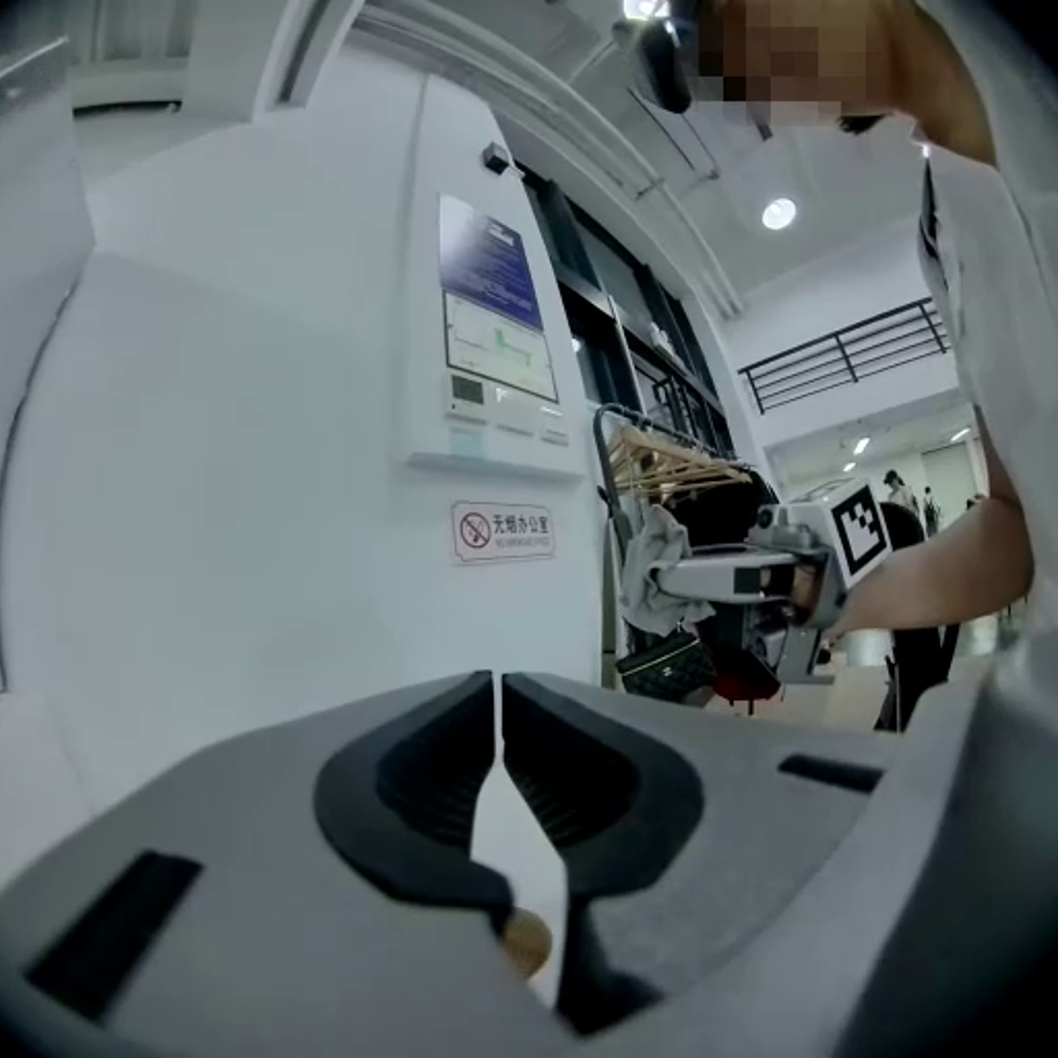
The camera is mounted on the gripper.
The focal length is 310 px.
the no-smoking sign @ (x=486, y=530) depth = 58.2 cm.
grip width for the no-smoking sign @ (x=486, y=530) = 11.1 cm.
